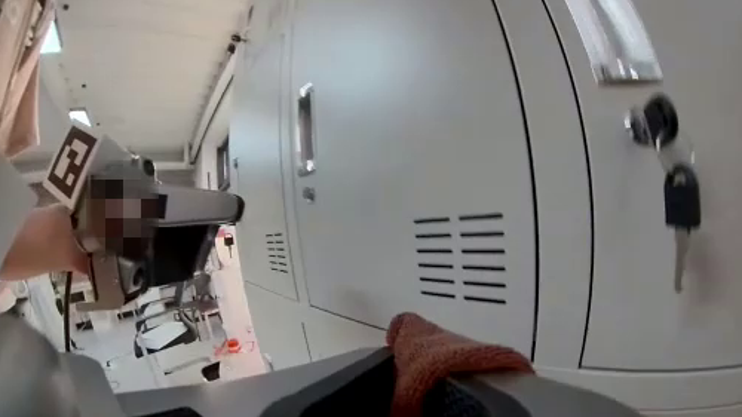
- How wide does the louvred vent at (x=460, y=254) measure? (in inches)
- Just about 2.5 inches.
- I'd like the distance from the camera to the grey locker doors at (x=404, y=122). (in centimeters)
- Approximately 16.2 centimeters.
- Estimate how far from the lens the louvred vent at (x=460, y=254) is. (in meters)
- Looks like 0.152 meters.
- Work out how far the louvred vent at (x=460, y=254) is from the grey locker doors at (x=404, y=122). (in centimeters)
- Best guess: 10.8 centimeters.
